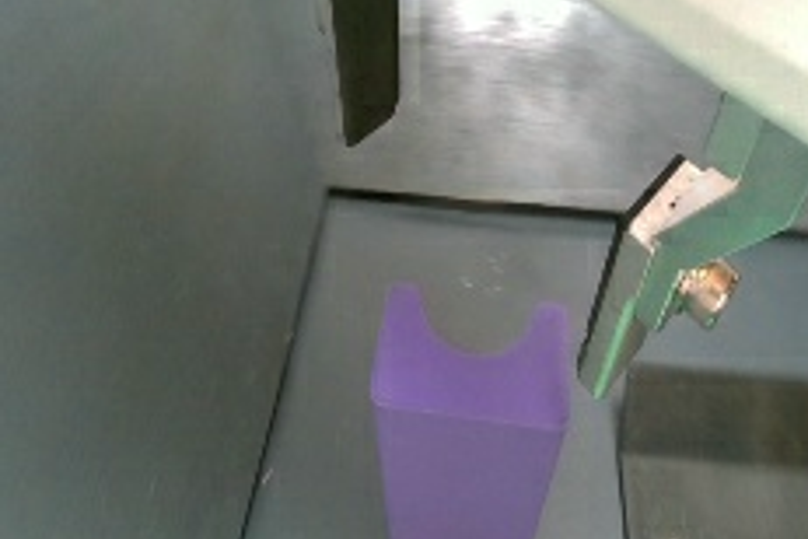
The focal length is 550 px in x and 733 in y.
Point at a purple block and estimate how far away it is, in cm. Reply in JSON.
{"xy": [466, 442], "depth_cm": 17.0}
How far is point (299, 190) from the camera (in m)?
0.386
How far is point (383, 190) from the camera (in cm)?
40.8
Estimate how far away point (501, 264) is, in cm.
38.9
